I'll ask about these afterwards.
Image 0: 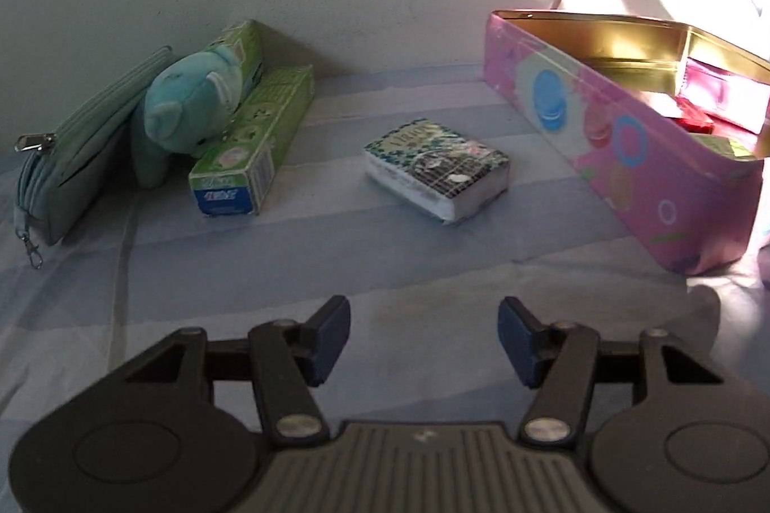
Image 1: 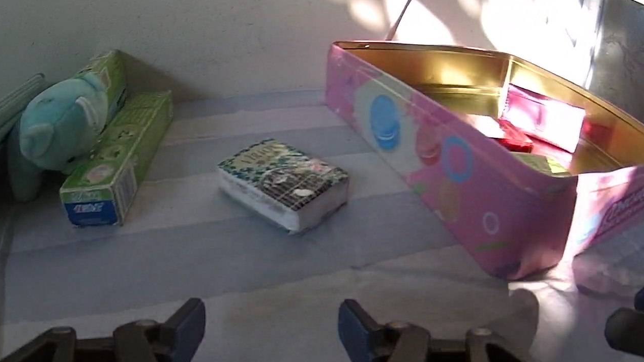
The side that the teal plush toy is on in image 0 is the left.
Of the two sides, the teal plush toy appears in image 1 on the left.
